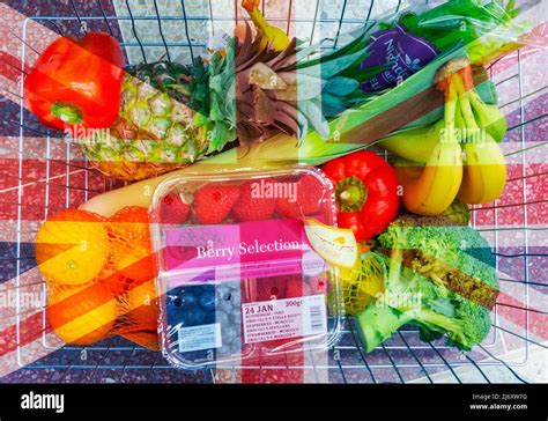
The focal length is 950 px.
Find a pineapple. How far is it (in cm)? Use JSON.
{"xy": [222, 103], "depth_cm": 90.1}
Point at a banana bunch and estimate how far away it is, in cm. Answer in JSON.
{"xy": [452, 149], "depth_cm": 91.3}
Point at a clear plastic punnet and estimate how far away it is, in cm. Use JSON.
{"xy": [247, 266], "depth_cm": 90.3}
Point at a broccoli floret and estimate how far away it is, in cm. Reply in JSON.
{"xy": [432, 283], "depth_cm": 93.7}
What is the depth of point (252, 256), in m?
0.903
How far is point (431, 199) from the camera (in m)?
0.933
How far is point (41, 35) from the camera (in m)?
1.011
